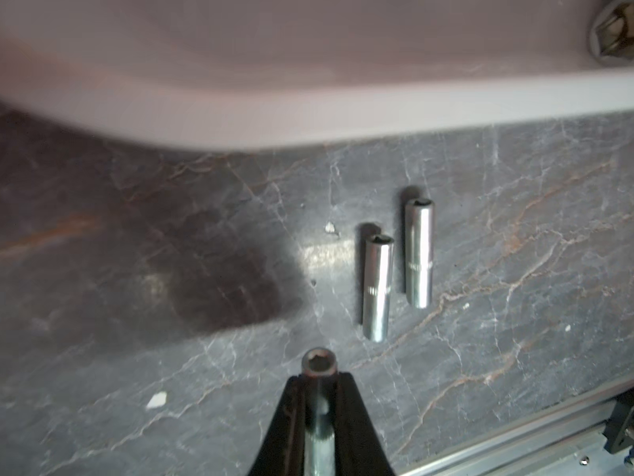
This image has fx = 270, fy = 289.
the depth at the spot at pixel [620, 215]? 159 mm
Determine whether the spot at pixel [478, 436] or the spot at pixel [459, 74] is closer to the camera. the spot at pixel [459, 74]
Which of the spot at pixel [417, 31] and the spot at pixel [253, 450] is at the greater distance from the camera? the spot at pixel [253, 450]
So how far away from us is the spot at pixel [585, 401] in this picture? 228 mm
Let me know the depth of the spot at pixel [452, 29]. 93 mm
